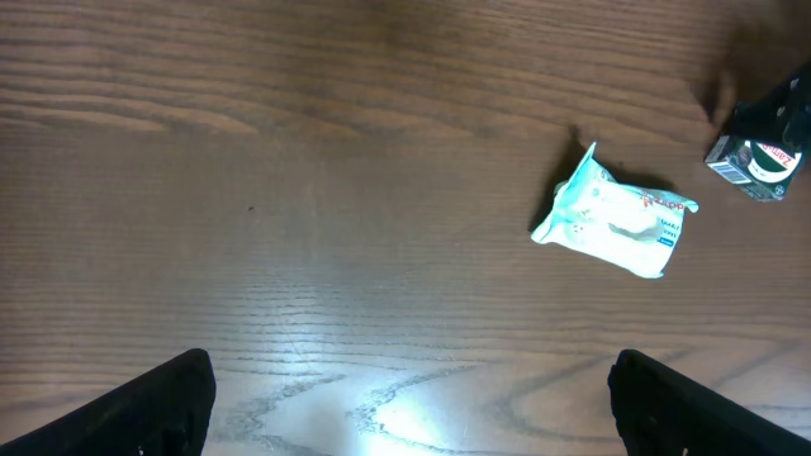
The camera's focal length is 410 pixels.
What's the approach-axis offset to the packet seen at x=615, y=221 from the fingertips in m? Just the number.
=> 0.208
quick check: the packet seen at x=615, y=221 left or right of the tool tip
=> right
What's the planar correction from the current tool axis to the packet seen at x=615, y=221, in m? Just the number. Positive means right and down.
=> [0.155, 0.057]
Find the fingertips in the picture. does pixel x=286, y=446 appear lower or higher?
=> lower
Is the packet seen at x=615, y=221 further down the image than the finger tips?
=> no
